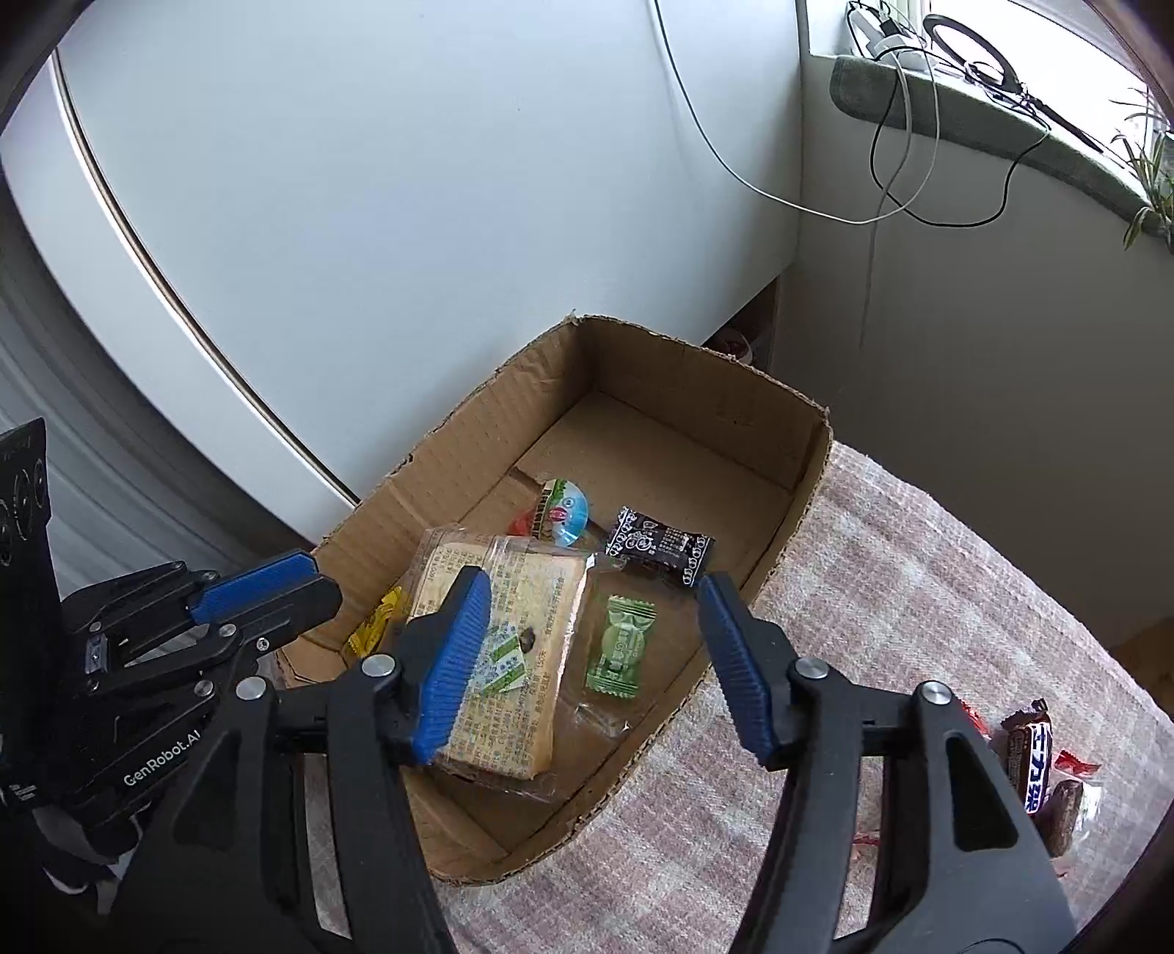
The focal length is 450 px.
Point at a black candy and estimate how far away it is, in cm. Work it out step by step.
Position in the image: (661, 547)
Endpoints: (613, 527), (704, 565)
Apparent span = sqrt((704 - 613)^2 + (565 - 527)^2) = 99 px
Actual span ≈ 5.0 cm
Depth = focal length * actual span / apparent span = 450 * 5.0 / 99 = 22.7 cm
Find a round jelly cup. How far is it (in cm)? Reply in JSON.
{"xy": [562, 511], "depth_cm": 23.1}
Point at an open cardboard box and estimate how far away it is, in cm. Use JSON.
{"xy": [661, 382], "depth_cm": 25.7}
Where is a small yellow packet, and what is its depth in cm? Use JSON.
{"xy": [375, 624], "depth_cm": 22.8}
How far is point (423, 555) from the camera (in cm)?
21.2
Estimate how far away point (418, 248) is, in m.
0.216
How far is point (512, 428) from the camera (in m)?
0.267
